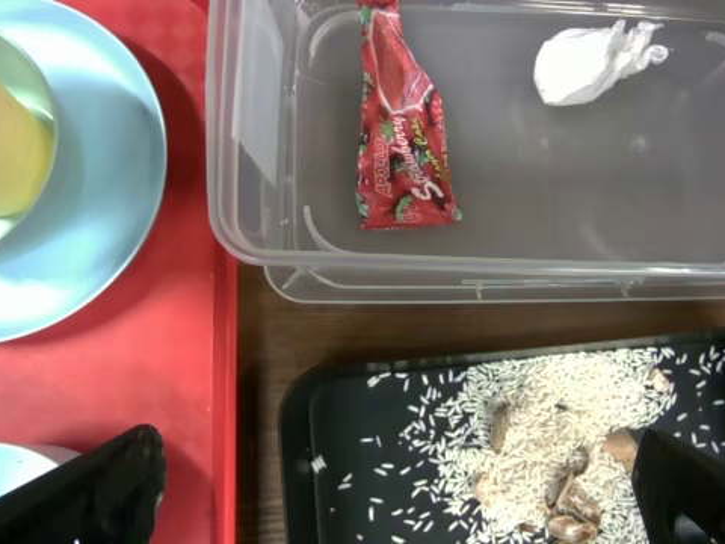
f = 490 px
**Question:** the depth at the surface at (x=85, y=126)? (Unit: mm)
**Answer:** 280 millimetres.

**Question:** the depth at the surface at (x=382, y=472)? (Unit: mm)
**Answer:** 260 millimetres.

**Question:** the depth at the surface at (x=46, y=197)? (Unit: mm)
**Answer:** 235 millimetres.

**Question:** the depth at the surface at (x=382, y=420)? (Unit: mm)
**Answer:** 264 millimetres.

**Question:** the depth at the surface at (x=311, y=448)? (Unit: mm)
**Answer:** 261 millimetres.

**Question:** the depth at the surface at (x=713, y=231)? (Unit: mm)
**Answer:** 278 millimetres.

